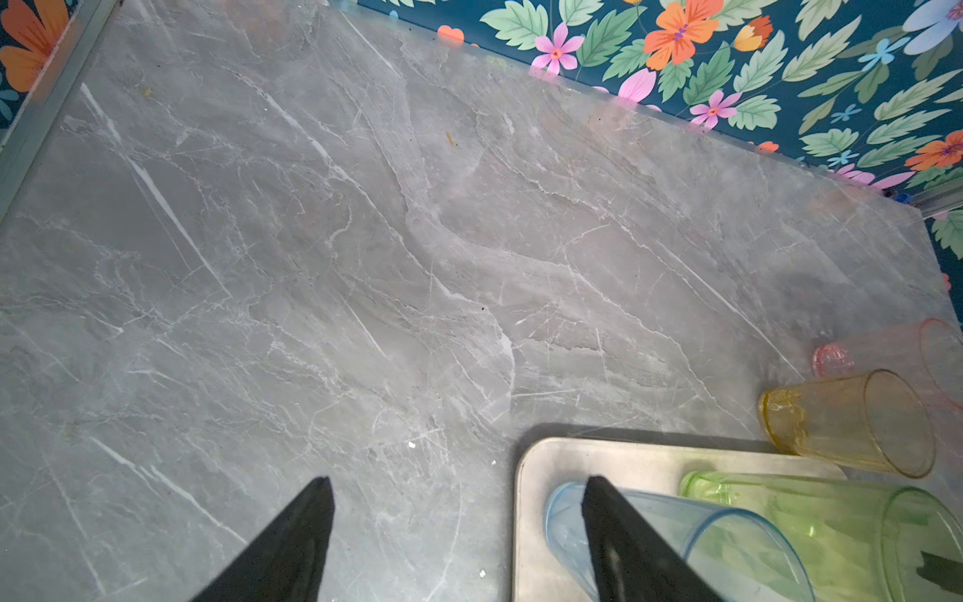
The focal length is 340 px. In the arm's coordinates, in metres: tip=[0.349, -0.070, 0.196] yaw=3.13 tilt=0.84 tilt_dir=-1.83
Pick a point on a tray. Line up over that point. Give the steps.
Tray: pixel (647, 467)
Where the gripper would land: (397, 457)
Gap right in the picture ≈ 0.229 m
Gap up in the picture ≈ -0.014 m
Picture right, in the arm's axes = (cos(yaw), sin(yaw)) = (cos(3.13), sin(3.13)) = (-1.000, 0.012)
Picture up, in the arm's axes = (-sin(yaw), cos(yaw)) = (-0.012, -1.000)
Move = gap right * picture right + gap up * picture up = 0.229 * (-1.000, 0.012) + (-0.014) * (-0.012, -1.000) = (-0.229, 0.017) m
Target = tip + move = (0.349, -0.070) + (-0.229, 0.017) = (0.120, -0.053) m
Distance to move = sqrt((-0.229)^2 + 0.017^2) = 0.230 m
Lined up already (within 0.02 m)? 0.230 >= 0.02, so no
